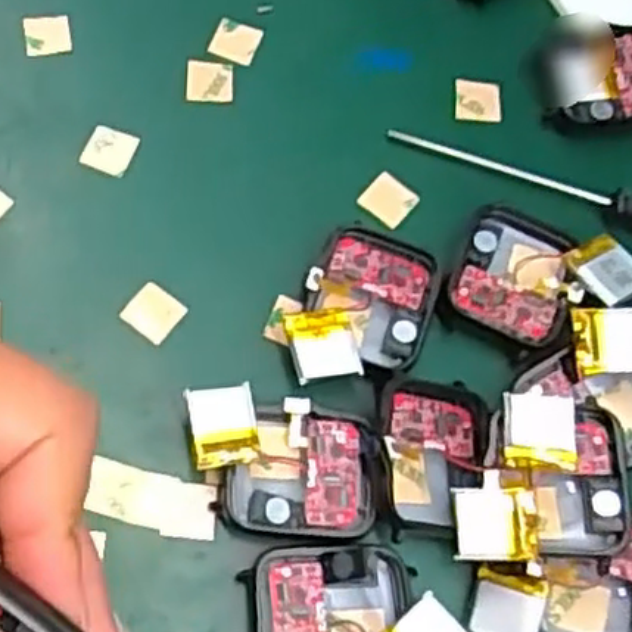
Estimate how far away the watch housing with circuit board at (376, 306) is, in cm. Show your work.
Edge pixels: (306, 275), (428, 323)
Real span ≈ 4.0 cm
Apparent span = √((428 - 306)² + (323 - 275)²) = 131 px
Focal length ≈ 980 px
Depth = focal length × real span / apparent span = 980 × 4.0 / 131 = 29.9 cm
